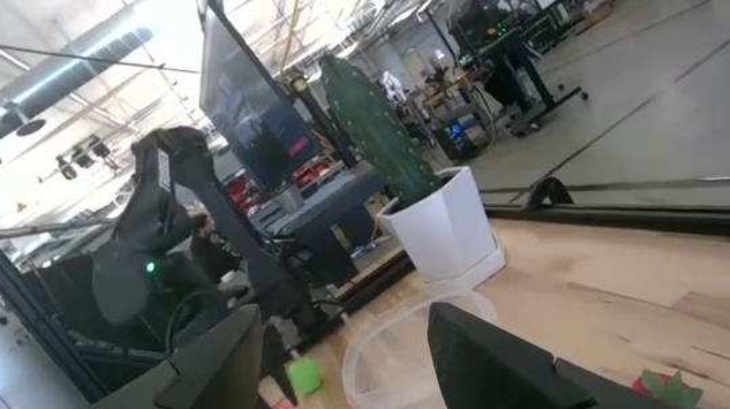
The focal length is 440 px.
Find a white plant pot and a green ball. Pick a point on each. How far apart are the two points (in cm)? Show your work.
White plant pot: pixel (442, 229), depth ≈ 56.6 cm
Green ball: pixel (305, 372), depth ≈ 62.5 cm
Difference in the image plane ≈ 27.0 cm
Depth difference = 62.5 − 56.6 = 5.9 cm
Total distance = √(difference in the image plane² + depth difference²) = √(27.0² + 5.9²) = 27.6 cm
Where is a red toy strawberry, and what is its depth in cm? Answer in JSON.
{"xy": [660, 385], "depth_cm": 26.6}
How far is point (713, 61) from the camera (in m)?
3.31
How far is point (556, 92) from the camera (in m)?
4.91
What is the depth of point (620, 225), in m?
0.50
